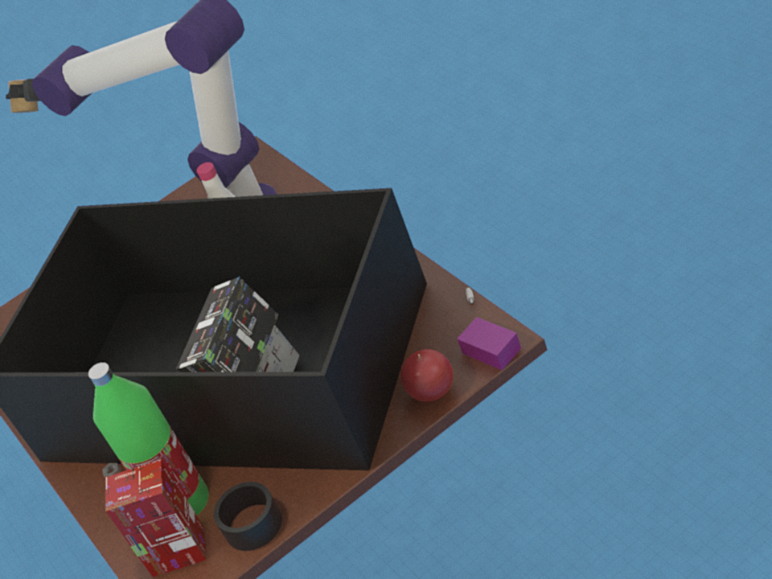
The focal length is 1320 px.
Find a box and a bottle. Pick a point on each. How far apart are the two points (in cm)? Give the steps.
Box: at (155, 518), depth ≈ 189.2 cm
Bottle: at (142, 432), depth ≈ 190.3 cm
Difference in the image plane ≈ 12.4 cm
Depth difference = 190.3 - 189.2 = 1.1 cm
Distance = sqrt(difference in the image plane^2 + depth difference^2) = sqrt(12.4^2 + 1.1^2) = 12.4 cm
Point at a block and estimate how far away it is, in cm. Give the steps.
Position in the image: (489, 343)
Edges: (463, 332), (516, 354)
Size in pixels = sqrt((516 - 463)^2 + (354 - 332)^2) = 57 px
Actual size ≈ 9.1 cm
Distance from the camera = focal length * actual size / size in pixels = 1320 * 9.1 / 57 = 210.7 cm
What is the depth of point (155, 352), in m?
2.337
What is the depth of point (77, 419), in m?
2.101
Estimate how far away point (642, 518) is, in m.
2.768
